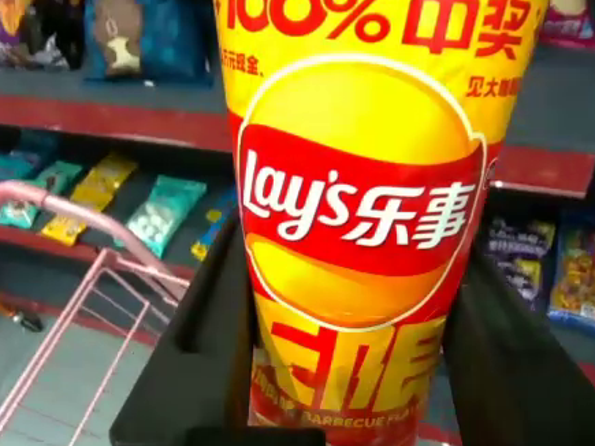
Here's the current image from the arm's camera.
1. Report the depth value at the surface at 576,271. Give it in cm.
71.9cm.
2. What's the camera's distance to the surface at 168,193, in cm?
97.5cm.
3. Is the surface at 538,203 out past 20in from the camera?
Yes.
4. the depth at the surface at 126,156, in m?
1.097m.
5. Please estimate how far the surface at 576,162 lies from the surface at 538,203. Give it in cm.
45.6cm.
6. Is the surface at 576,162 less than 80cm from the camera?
Yes.
